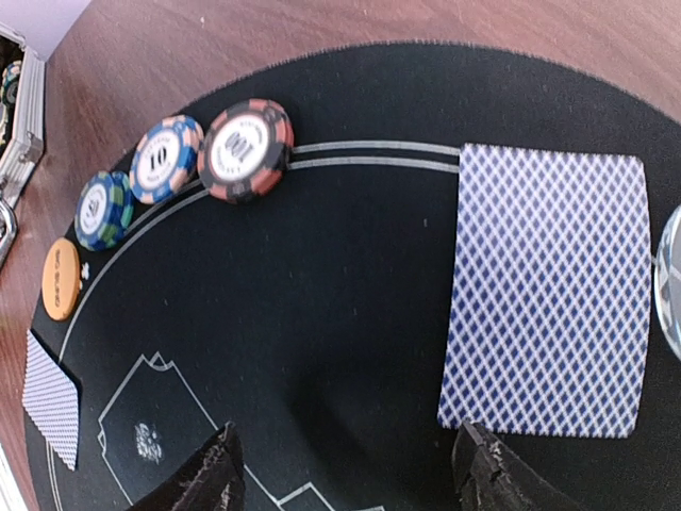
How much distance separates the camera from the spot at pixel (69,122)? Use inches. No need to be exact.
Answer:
about 8 inches
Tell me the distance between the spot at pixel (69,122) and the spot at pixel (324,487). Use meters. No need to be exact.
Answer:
about 0.30 meters
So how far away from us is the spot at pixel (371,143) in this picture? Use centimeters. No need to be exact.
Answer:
about 12 centimeters
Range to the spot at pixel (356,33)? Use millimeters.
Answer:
about 133 millimeters
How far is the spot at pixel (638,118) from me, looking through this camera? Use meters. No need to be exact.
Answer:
about 0.09 meters
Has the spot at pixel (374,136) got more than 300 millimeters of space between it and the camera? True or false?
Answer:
false
